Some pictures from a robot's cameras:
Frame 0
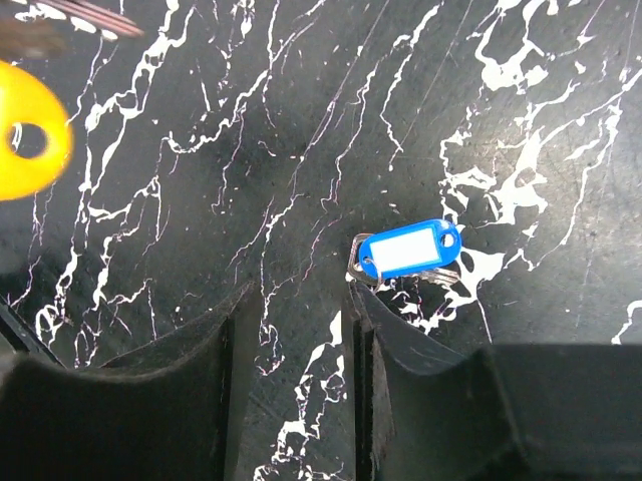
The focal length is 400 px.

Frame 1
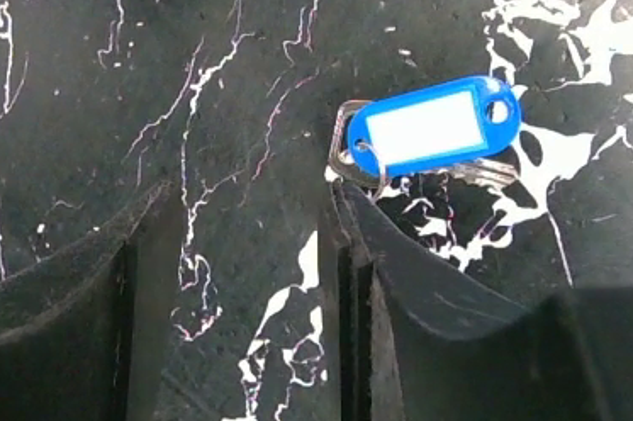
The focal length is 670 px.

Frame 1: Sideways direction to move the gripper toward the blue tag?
right
